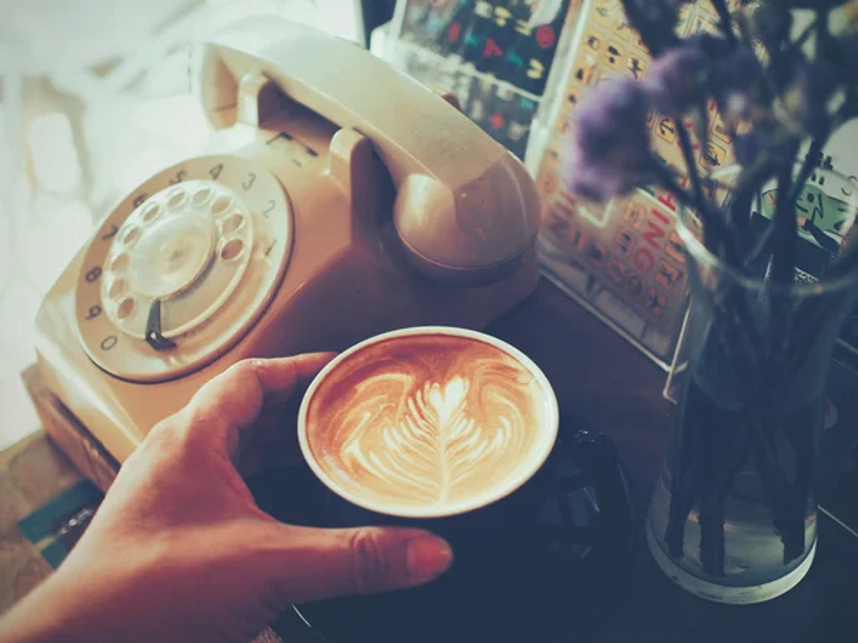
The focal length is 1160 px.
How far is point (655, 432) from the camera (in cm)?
49.2
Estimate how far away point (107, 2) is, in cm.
55.4
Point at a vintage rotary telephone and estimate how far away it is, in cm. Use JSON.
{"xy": [285, 232], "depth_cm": 47.8}
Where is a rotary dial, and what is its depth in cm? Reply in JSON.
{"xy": [182, 269], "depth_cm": 50.1}
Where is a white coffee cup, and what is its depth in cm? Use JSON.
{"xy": [481, 497], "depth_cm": 38.5}
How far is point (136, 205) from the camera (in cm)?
53.7
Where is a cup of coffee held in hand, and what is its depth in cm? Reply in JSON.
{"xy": [432, 435], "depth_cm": 41.6}
